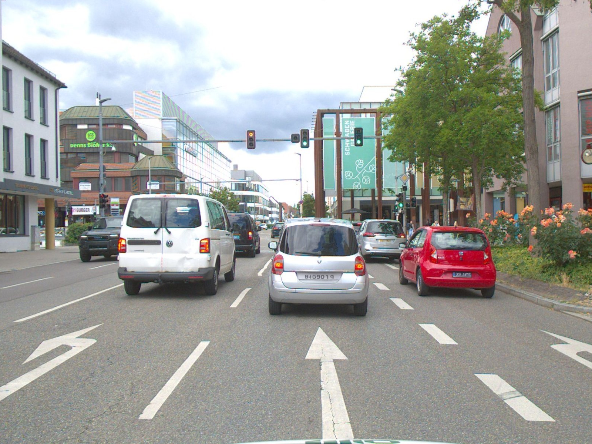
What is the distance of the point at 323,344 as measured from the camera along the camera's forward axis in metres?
7.50

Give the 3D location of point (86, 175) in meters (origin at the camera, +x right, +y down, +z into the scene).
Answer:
(-25.13, -5.36, 72.91)

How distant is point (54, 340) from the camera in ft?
25.2

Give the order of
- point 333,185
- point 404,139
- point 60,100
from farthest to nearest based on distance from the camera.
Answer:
point 333,185 → point 60,100 → point 404,139

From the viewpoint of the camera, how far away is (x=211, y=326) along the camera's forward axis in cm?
876

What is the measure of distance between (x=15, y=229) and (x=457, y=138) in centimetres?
2564

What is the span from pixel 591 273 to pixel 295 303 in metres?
7.79

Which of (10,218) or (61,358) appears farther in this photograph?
(10,218)

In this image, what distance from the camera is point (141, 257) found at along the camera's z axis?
37.8 feet

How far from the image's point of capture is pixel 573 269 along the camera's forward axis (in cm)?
1365

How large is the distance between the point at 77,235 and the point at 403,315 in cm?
5618

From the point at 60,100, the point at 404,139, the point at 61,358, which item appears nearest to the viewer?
the point at 61,358

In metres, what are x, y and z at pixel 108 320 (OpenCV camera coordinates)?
(-2.81, 1.41, 9.09)

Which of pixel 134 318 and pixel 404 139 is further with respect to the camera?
pixel 404 139

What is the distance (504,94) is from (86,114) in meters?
66.1

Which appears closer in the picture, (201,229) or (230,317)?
(230,317)

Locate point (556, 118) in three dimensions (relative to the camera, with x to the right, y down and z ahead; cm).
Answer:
(1408, -530, 3166)

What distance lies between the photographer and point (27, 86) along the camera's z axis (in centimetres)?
3644

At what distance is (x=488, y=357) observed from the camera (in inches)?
271

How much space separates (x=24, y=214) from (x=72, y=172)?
128 feet

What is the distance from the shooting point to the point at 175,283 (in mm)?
11692

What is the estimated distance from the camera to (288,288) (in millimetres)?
9270

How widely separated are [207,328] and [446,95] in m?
15.9
